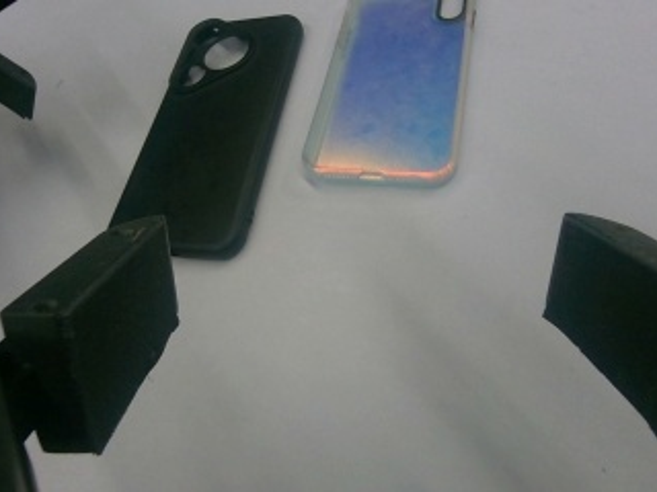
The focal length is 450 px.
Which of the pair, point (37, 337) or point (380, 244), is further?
point (380, 244)

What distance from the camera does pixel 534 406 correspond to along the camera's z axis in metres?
0.15

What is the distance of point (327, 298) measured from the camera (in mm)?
191

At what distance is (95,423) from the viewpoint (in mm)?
68

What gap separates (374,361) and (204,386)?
7.2 cm

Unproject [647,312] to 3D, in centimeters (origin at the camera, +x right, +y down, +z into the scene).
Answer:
(5.3, 1.1, 7.4)

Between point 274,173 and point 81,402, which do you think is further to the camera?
point 274,173

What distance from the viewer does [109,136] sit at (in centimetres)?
27.9

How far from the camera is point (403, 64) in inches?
9.58

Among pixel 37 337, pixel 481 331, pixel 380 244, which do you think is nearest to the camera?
pixel 37 337

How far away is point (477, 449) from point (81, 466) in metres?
0.16

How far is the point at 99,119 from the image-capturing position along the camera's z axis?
29.0cm

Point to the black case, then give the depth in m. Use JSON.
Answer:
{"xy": [208, 132], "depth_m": 0.242}

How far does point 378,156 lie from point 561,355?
11.8 cm

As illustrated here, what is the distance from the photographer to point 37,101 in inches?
12.58

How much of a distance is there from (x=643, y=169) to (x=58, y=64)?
383mm

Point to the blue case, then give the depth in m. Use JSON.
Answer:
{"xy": [403, 87], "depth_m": 0.236}

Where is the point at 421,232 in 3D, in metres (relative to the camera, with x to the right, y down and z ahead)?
(0.041, -0.006, 0.194)

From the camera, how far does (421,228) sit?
195 mm
